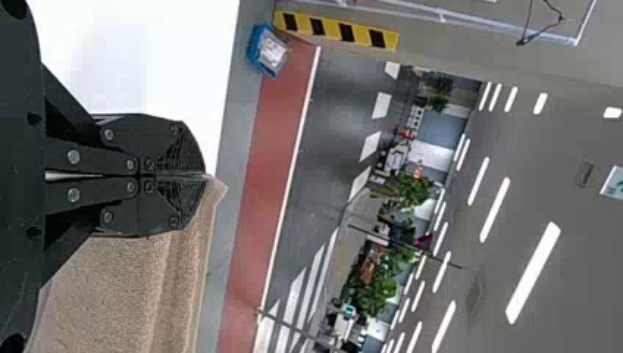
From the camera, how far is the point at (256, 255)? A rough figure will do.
309 centimeters from the camera.
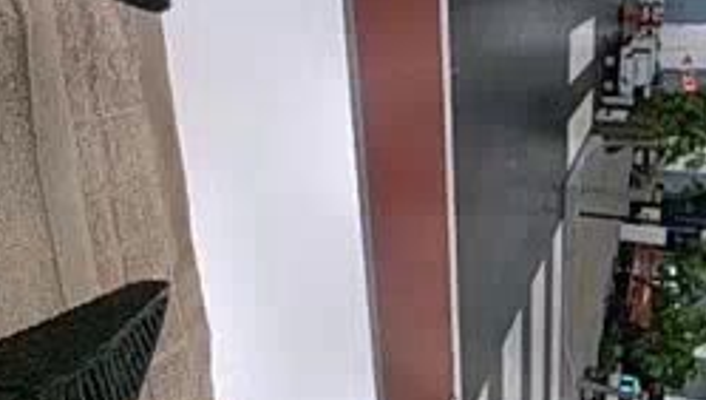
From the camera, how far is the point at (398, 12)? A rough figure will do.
244 centimeters from the camera.
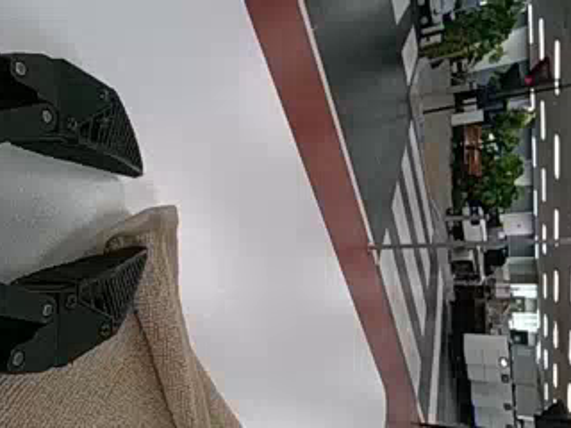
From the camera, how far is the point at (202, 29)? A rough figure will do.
27 centimeters from the camera.
